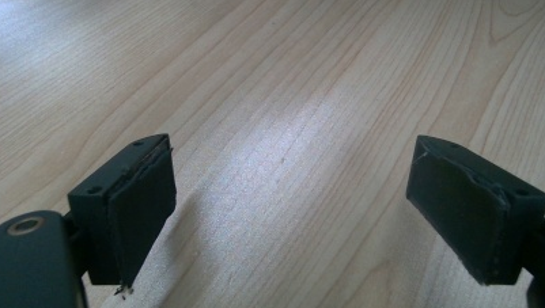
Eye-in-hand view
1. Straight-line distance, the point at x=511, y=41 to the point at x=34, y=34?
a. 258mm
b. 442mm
a
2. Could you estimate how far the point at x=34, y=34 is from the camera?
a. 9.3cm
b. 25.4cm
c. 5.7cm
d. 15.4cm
d
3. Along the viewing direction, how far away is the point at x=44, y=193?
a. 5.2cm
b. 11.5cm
b
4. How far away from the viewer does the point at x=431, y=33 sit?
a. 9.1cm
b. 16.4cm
b
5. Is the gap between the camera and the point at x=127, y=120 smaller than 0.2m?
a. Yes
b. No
a
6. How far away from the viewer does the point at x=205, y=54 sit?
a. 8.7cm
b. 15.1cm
b
